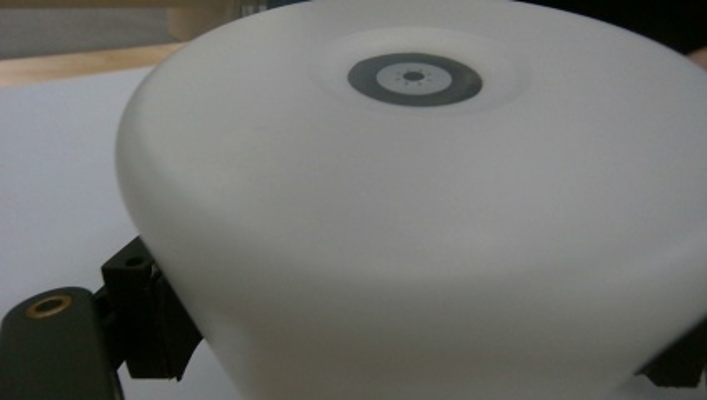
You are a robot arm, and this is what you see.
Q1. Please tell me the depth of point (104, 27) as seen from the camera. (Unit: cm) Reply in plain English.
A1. Point (104, 27) appears at a camera distance of 168.5 centimetres.

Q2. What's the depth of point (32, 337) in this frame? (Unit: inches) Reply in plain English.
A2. Point (32, 337) is at a depth of 2.6 inches.

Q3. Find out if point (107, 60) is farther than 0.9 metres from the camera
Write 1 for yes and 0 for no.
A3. 0

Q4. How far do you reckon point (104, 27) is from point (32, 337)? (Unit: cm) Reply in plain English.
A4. The distance separating point (104, 27) and point (32, 337) is roughly 213.6 centimetres.

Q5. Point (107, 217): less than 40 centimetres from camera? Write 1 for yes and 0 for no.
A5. 1

